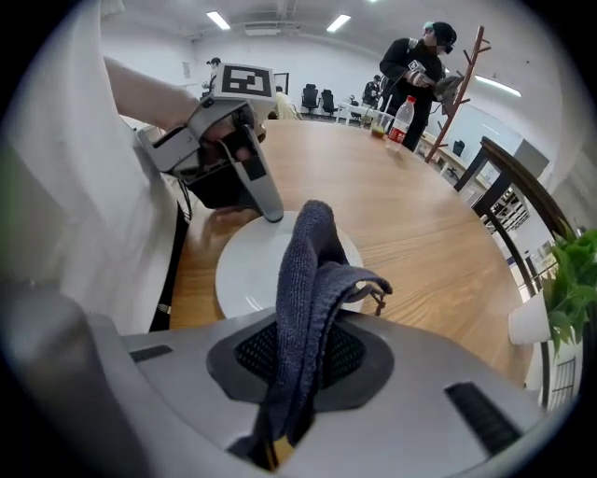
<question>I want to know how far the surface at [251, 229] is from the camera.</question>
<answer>168 mm.</answer>
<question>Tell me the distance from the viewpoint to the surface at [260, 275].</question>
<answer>142 mm.</answer>
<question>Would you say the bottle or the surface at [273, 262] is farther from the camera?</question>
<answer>The bottle.</answer>
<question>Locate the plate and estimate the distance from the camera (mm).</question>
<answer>[244, 274], 141 mm</answer>
